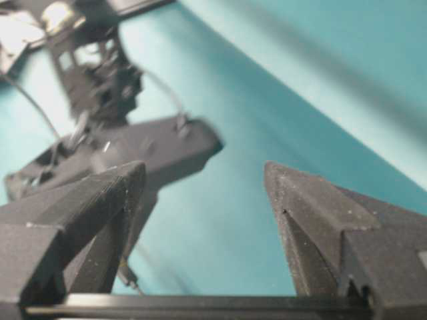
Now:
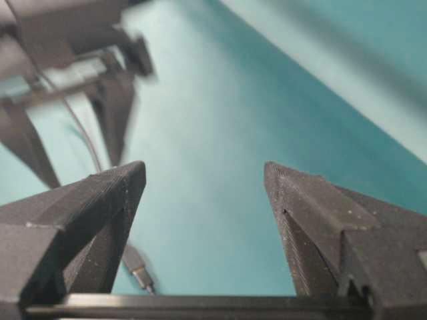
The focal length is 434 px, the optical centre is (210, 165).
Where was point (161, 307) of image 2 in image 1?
on the gripper
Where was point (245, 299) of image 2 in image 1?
on the gripper
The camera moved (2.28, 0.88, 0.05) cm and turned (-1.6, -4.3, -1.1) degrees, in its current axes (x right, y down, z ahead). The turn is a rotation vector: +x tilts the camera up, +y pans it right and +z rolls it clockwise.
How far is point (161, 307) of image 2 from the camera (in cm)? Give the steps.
Match in image 1: it moves with the camera, so can't triangulate
Depth by eye ≈ 6.8 cm
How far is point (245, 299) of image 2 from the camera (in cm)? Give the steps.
Match in image 1: it moves with the camera, so can't triangulate
Depth by eye ≈ 7.0 cm
